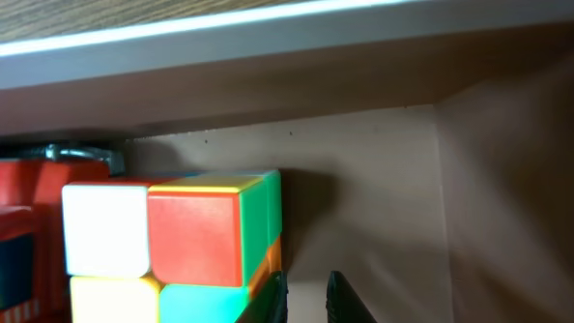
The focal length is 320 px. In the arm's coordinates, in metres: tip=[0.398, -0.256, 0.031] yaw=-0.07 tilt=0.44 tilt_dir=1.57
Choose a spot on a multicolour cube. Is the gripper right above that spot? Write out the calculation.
Multicolour cube: pixel (172, 242)
Spot straight below the gripper: (310, 254)
Offset right in the image ≈ -0.032 m
Offset up in the image ≈ 0.017 m
Image right, in the arm's axes = (cos(yaw), sin(yaw)) = (cos(-0.07), sin(-0.07)) = (0.998, -0.070)
Image up, in the arm's axes = (-sin(yaw), cos(yaw)) = (0.070, 0.998)
Move = offset right × image right + offset up × image up = -0.032 × (0.998, -0.070) + 0.017 × (0.070, 0.998) = (-0.031, 0.019) m
New position = tip + move = (0.398, -0.256) + (-0.031, 0.019) = (0.367, -0.237) m
Distance to move = √((-0.031)² + 0.019²) = 0.036 m
Lined up (within 0.02 m)? 0.036 ≥ 0.02, so no
